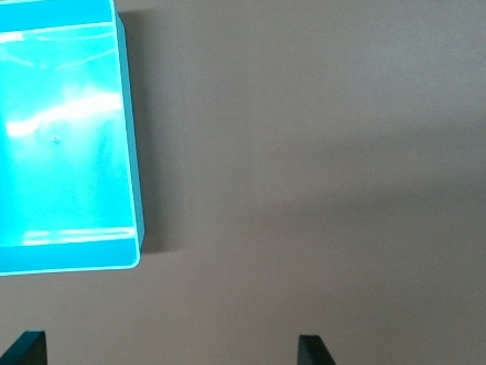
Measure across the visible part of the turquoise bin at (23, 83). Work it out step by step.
Physical span ≈ 32.4 cm
Edges: (12, 0), (39, 271)
Apparent span = √((39 − 12)² + (271 − 0)²) = 272 px
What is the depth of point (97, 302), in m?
0.637
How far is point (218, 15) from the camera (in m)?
0.563
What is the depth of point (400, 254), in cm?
61.2
